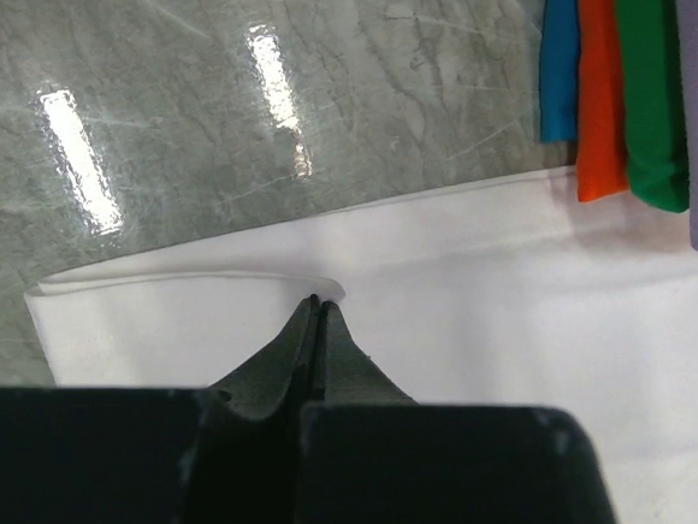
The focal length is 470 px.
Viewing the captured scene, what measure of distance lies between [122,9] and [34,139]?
57mm

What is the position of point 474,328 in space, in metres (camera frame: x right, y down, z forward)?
(0.058, 0.031, 0.219)

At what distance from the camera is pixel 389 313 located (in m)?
0.209

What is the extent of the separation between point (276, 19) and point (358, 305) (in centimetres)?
11.9

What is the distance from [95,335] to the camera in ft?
0.614

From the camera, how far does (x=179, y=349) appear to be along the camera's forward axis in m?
0.195

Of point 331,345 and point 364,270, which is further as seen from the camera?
point 364,270

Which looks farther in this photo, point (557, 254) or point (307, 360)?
point (557, 254)

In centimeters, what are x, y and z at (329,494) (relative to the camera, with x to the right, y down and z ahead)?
(-0.1, 1.5, 3.0)

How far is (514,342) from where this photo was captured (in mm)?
225

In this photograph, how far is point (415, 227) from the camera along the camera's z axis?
0.203 m

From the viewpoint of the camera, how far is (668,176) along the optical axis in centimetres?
15.4

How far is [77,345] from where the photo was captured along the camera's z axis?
18.7 cm

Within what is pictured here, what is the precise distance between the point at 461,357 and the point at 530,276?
0.160ft

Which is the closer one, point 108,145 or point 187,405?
point 187,405

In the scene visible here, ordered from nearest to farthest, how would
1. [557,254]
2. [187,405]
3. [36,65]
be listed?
1. [187,405]
2. [36,65]
3. [557,254]

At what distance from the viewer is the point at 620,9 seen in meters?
0.150

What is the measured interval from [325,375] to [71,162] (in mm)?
144

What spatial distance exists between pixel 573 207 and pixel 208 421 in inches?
8.40

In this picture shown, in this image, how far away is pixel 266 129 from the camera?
0.184 meters

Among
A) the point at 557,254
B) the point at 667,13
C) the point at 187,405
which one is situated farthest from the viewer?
the point at 557,254

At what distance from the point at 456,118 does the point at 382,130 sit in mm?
32

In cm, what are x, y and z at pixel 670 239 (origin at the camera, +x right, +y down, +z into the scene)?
(15.6, -1.1, 22.9)
